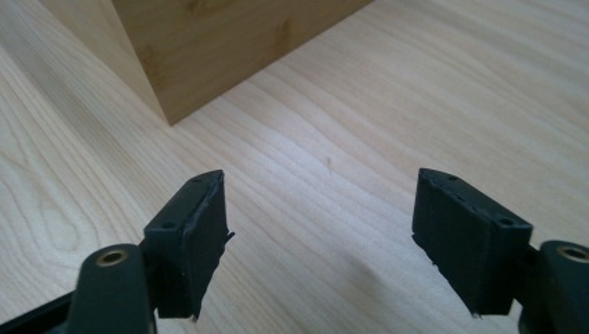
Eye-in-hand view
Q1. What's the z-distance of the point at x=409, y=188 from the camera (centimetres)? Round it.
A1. about 14 cm

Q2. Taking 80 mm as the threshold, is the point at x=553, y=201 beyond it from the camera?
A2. yes

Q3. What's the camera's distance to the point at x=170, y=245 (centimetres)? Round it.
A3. about 6 cm

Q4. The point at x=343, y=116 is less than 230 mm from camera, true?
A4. yes

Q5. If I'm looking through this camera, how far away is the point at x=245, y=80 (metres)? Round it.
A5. about 0.18 m

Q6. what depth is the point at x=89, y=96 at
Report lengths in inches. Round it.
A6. about 7 in

